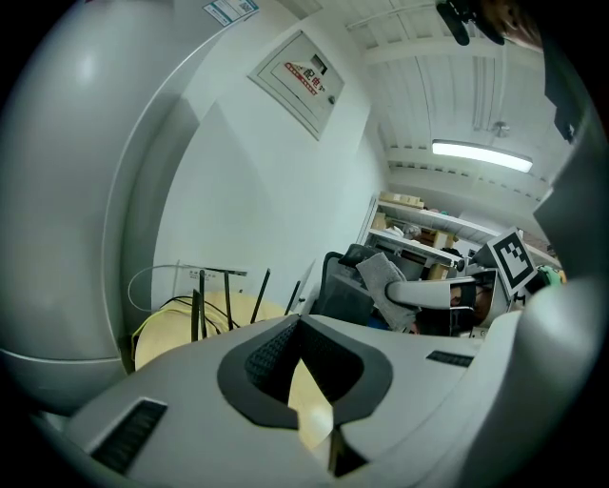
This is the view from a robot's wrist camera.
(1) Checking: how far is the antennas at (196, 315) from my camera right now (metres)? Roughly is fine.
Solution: 0.20
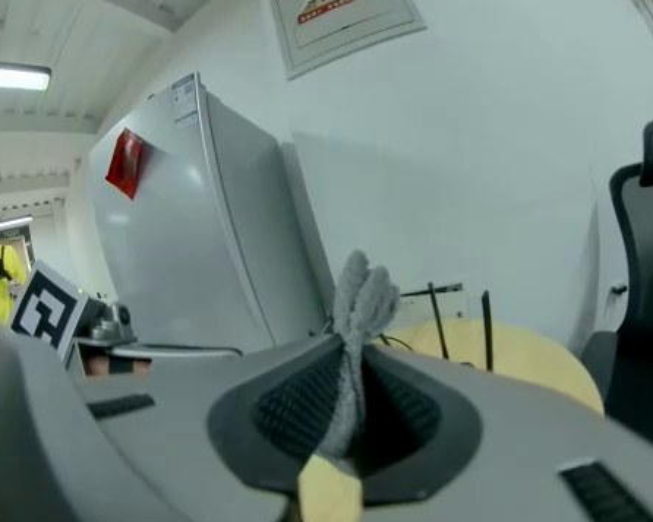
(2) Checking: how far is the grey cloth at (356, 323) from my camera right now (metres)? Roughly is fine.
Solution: 0.11
